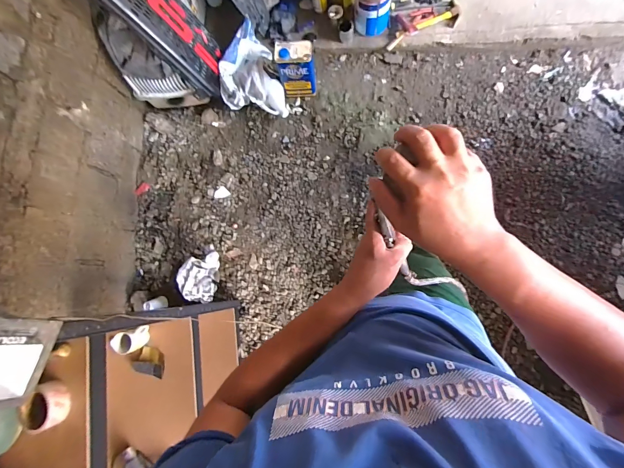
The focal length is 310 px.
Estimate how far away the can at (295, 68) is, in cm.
152.8
